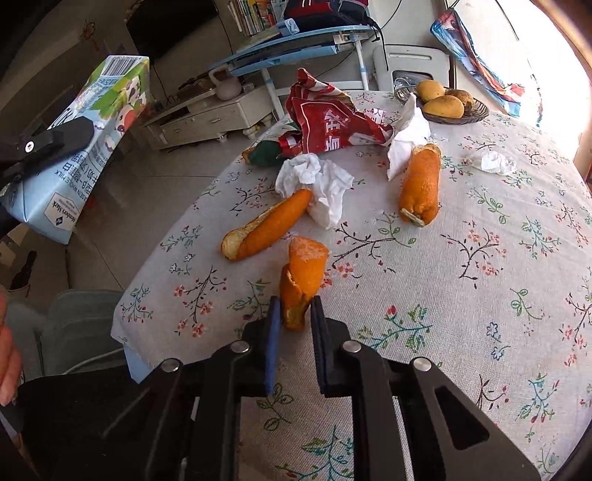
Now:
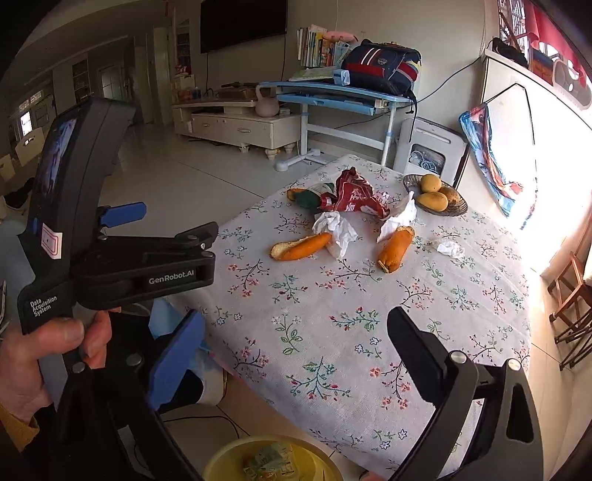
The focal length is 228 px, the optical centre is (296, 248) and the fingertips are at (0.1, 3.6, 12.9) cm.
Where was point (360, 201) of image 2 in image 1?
[345, 130]
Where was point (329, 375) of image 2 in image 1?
[351, 456]
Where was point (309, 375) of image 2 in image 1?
[315, 461]
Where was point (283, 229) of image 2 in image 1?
[242, 207]
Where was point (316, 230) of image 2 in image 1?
[284, 191]
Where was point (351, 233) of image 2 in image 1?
[343, 178]
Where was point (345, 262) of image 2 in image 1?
[347, 229]
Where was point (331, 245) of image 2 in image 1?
[314, 207]
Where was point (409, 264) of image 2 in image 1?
[450, 202]
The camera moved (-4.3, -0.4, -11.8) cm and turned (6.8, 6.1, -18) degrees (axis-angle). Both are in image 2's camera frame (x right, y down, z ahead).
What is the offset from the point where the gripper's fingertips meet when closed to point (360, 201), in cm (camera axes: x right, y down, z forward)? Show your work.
Match in image 1: (345, 130)
Lens distortion: too large to triangulate
Estimated depth ≈ 33.5 cm
Right of the camera ≈ 9.9 cm
Down from the camera ≈ -7.2 cm
From the fingertips = (right, down, depth) − fingertips = (9.9, -7.2, 33.5) − (0.1, 3.6, 12.9) = (9.8, -10.8, 20.6) cm
Would the fingertips close on that exact spot? no
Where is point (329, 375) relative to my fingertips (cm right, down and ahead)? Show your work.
Match in image 1: (351, 456)
Lens distortion: too large to triangulate
Estimated depth ≈ 17.9 cm
Right of the camera ≈ 3.0 cm
Down from the camera ≈ 11.3 cm
From the fingertips = (right, down, depth) − fingertips = (3.0, 11.3, 17.9) − (0.1, 3.6, 12.9) = (2.9, 7.7, 5.0) cm
Would the fingertips close on that exact spot? no
